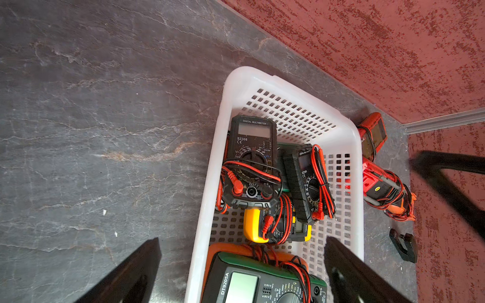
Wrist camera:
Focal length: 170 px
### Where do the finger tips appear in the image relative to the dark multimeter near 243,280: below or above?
The finger tips appear above the dark multimeter near 243,280 in the image.

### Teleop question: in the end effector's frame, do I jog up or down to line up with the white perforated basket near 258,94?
In the gripper frame, the vertical direction toward the white perforated basket near 258,94 is up.

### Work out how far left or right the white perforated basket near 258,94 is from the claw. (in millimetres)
The arm's lateral step to align the jaws with the white perforated basket near 258,94 is 24 mm right.

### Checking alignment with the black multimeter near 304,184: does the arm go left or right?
Horizontally, the black multimeter near 304,184 is offset from the gripper to the right.

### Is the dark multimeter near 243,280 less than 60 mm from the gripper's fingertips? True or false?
false

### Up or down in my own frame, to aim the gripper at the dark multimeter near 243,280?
In the tool frame, the vertical direction toward the dark multimeter near 243,280 is down.

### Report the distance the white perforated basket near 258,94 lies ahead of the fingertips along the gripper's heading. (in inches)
The axial distance from the jaws to the white perforated basket near 258,94 is 7 in.

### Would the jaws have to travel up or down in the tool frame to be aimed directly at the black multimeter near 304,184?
In gripper coordinates, pointing straight at the black multimeter near 304,184 requires the gripper to move down.

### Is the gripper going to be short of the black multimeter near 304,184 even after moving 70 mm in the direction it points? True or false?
true

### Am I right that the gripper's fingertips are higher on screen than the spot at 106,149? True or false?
False.

